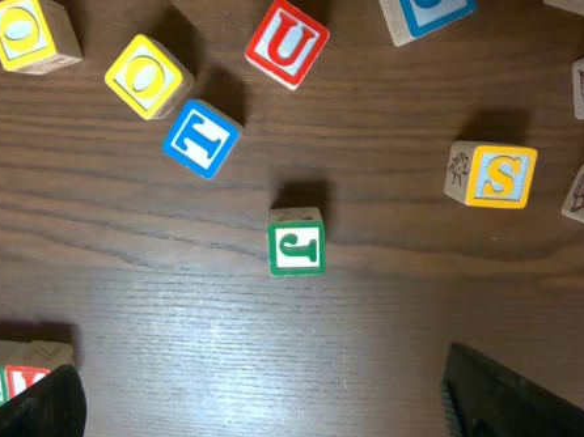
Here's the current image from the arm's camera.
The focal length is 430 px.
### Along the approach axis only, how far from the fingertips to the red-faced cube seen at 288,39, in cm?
That'd be 14.5 cm.

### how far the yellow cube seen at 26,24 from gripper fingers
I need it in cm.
roughly 20.4 cm

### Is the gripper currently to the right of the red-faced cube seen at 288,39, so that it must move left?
No

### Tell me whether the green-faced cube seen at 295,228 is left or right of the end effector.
Right, as far as I can tell.

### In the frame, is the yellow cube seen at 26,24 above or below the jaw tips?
The yellow cube seen at 26,24 appears above the jaw tips in the frame.

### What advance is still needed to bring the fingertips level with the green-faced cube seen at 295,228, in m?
0.132 m more.

